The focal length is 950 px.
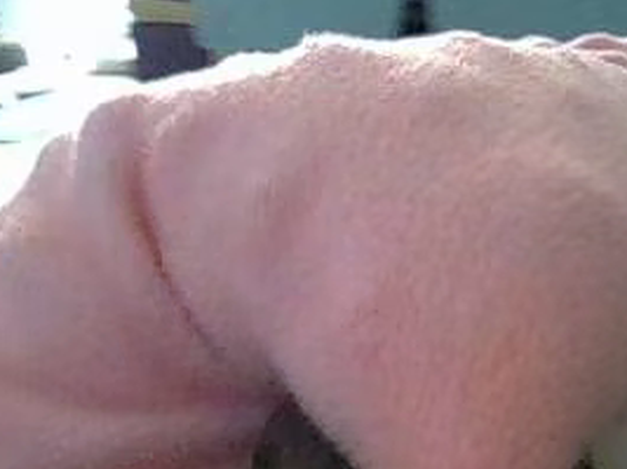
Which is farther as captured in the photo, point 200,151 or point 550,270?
point 200,151

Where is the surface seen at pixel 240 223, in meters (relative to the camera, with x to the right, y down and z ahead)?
(-0.007, -0.001, 0.088)

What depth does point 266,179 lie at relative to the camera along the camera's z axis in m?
0.088

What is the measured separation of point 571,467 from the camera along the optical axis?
0.215 ft

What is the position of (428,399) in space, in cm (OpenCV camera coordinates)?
(0.8, 1.1, 6.6)

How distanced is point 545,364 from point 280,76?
0.142ft

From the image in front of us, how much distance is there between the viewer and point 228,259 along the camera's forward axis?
89mm

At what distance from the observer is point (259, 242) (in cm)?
8.6

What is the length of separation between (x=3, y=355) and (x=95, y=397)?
0.044 ft

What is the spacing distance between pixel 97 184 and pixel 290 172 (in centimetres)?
3.0

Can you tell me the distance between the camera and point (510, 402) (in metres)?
0.065

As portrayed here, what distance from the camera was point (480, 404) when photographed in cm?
6.5

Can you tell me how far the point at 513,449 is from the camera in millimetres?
63

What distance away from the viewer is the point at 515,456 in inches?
2.48

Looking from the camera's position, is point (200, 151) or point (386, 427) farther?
point (200, 151)

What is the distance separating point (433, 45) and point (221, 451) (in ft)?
0.152

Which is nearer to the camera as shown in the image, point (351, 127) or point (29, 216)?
point (351, 127)

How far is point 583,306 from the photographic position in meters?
0.071

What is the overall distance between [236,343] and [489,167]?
0.030 meters

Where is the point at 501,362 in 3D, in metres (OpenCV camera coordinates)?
(0.013, 0.009, 0.066)

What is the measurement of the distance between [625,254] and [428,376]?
0.068ft
